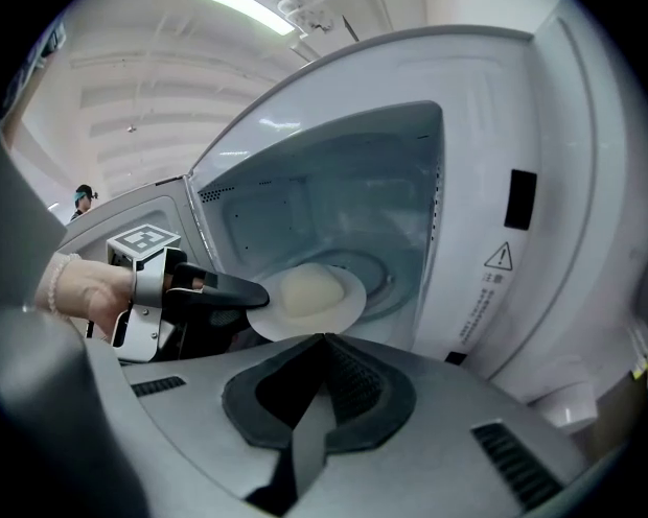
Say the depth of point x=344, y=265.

11.1 in

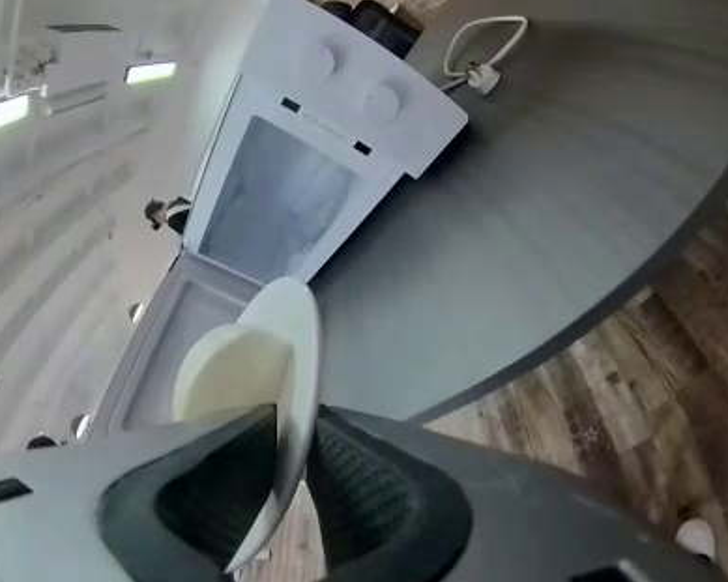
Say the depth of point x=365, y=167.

14.0 in

